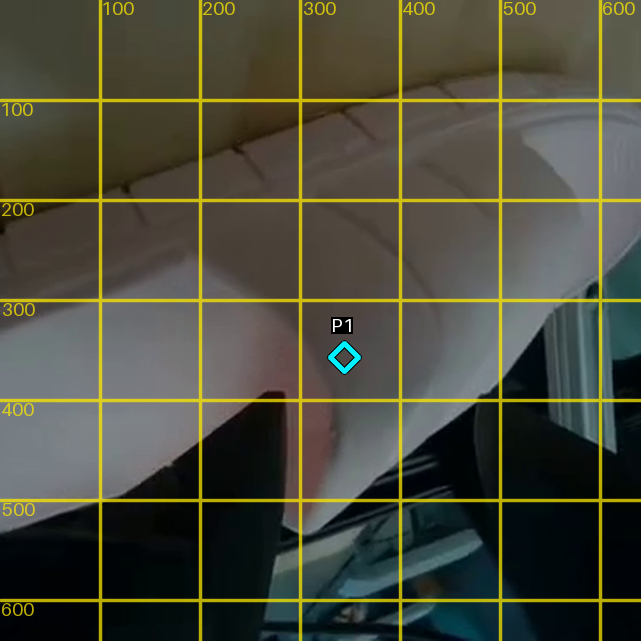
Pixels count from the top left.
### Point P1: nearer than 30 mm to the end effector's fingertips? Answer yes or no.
yes

